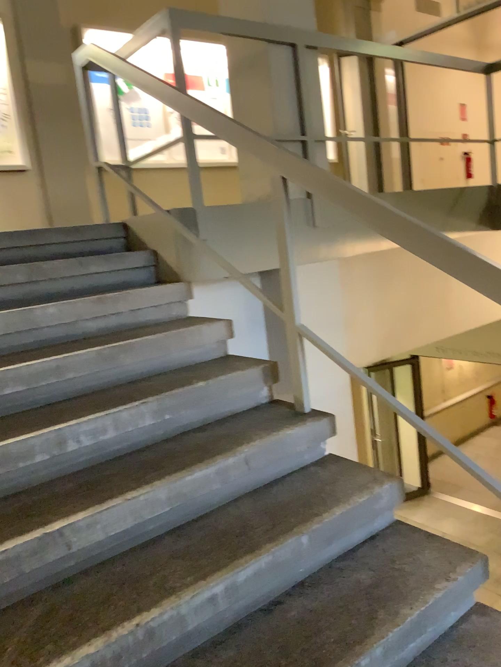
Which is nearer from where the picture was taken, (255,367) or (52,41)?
(255,367)

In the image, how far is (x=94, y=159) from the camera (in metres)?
3.01

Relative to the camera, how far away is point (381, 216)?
1590mm

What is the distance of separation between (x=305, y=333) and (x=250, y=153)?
2.30ft

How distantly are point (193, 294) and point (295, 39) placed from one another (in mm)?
1485

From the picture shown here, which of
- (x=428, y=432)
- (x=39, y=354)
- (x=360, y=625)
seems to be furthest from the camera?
(x=39, y=354)

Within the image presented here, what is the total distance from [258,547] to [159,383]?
2.58 ft

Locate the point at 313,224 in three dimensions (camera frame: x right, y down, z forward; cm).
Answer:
(38, -61, 330)

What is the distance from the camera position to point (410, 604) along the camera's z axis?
4.75 feet

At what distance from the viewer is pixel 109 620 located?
1.26m

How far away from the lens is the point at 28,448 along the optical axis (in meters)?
1.64

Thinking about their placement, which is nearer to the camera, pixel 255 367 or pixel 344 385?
pixel 255 367

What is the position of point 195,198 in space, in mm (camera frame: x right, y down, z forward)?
(-246, -590, 2549)

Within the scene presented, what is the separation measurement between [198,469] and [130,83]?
1.82 metres

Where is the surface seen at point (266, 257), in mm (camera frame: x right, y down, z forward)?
(90, -363, 2951)

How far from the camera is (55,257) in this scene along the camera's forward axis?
8.85 ft

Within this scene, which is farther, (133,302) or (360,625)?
(133,302)

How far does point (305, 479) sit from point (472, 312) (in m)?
3.23

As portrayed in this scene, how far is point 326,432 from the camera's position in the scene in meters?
2.03

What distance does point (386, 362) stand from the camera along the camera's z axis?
13.5ft

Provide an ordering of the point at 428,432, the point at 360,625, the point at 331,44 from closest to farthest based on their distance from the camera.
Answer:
1. the point at 360,625
2. the point at 428,432
3. the point at 331,44

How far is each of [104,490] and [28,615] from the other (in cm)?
36

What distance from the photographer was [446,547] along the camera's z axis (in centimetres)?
168
